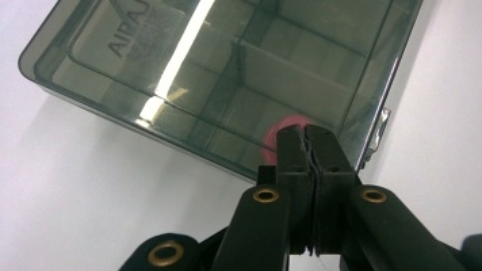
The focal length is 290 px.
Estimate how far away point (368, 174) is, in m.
0.16
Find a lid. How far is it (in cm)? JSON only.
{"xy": [206, 72], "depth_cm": 11.7}
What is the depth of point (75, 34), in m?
0.11
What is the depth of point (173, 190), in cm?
14.8
